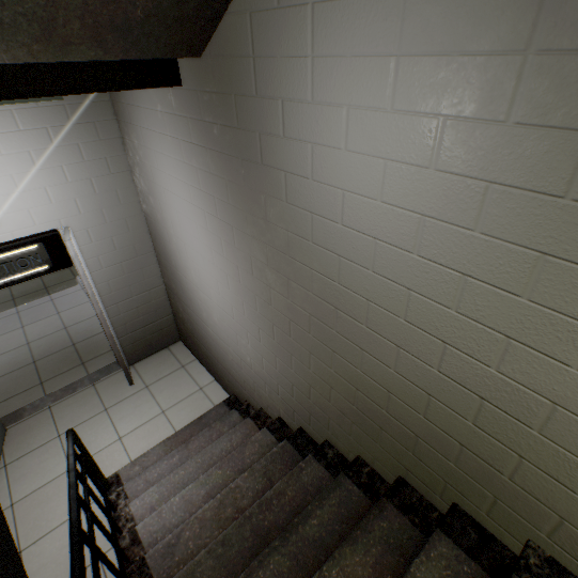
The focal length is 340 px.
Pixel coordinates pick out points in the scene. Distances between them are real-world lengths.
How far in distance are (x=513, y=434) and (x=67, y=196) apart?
13.1ft

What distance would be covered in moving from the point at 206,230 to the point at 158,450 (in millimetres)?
2352

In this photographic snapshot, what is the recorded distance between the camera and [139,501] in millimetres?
2839

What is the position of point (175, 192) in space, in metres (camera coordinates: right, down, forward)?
(-0.99, -0.85, 2.99)

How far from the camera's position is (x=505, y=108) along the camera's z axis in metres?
0.92

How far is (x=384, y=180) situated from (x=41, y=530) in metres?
4.12

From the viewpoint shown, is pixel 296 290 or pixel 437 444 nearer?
pixel 437 444

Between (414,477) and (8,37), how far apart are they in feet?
9.14

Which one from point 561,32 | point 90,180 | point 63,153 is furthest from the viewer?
point 90,180

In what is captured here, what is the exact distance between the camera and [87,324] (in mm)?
5527

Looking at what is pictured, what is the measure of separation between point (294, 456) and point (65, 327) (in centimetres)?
455

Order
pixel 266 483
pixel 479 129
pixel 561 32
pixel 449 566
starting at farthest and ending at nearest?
pixel 266 483 > pixel 449 566 > pixel 479 129 > pixel 561 32

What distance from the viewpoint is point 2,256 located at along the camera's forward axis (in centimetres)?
623

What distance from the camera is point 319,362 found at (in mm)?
2255

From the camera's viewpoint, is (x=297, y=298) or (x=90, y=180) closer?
(x=297, y=298)

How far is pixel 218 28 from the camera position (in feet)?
5.58

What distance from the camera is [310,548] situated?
193 centimetres

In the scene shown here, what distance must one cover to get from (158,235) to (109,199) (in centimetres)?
61

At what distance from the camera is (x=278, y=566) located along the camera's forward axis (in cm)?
187

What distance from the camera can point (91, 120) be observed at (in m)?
3.28

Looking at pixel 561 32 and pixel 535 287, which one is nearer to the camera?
pixel 561 32

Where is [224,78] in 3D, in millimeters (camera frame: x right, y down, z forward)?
(-343, -1135, 1822)

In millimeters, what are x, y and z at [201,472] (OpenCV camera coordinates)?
(-752, 1579, 3004)
